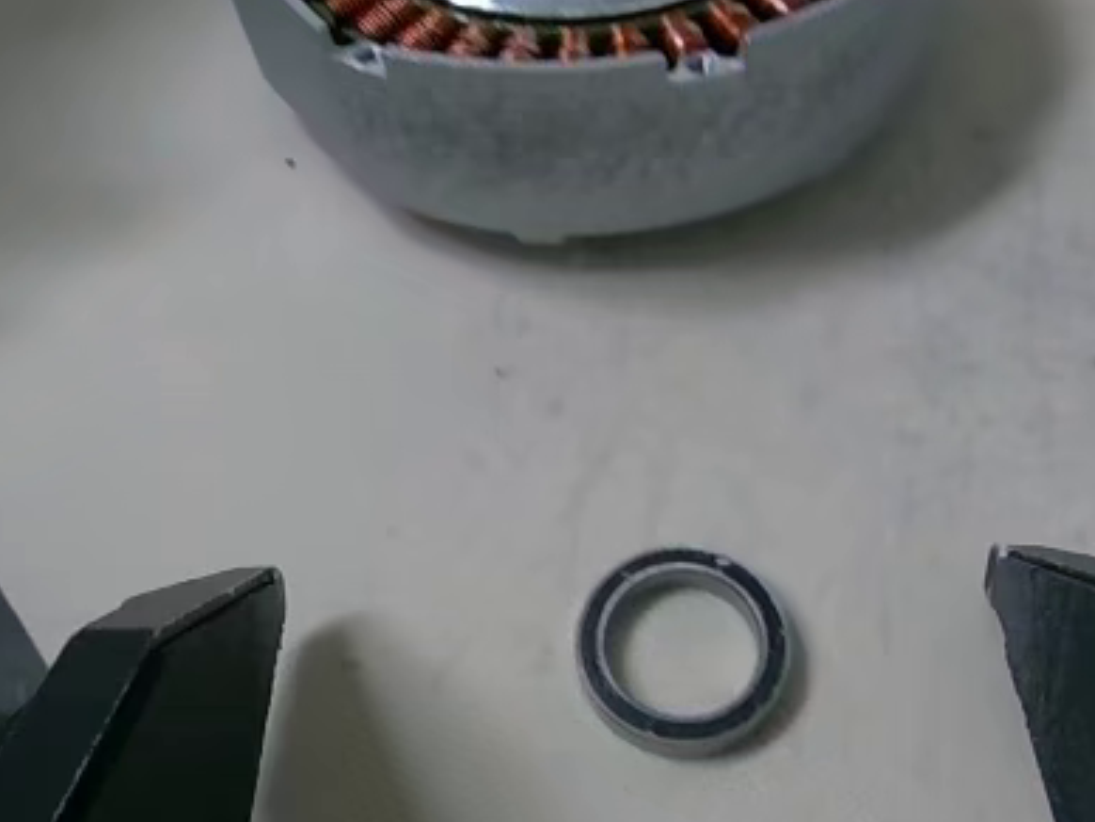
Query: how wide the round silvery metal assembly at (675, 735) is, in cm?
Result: 2.1cm
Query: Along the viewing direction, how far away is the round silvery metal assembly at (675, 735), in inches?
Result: 4.1in
